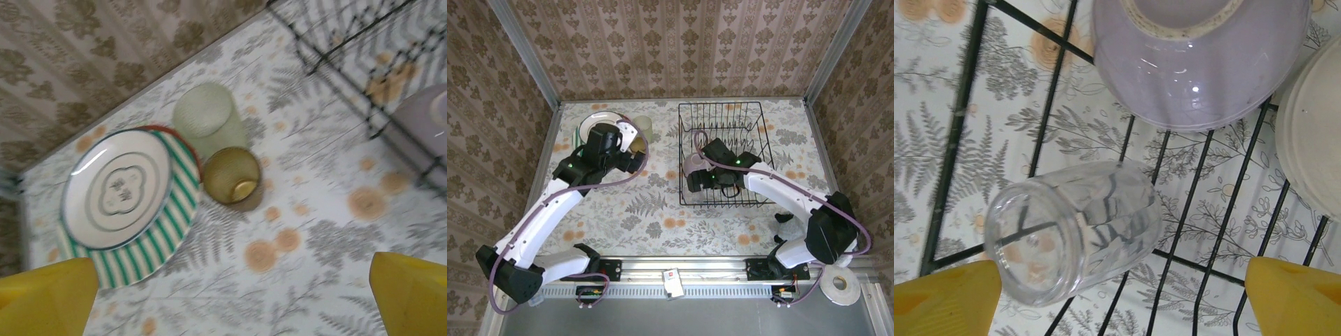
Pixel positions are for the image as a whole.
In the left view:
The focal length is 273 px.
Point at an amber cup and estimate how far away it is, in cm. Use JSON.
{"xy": [232, 175], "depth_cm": 38.0}
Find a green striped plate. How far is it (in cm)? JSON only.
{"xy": [160, 238], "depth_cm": 38.1}
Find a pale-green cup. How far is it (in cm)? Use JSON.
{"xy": [206, 118], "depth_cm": 38.2}
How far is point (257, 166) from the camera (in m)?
0.321
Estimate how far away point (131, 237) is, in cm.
37.1
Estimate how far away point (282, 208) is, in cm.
36.5
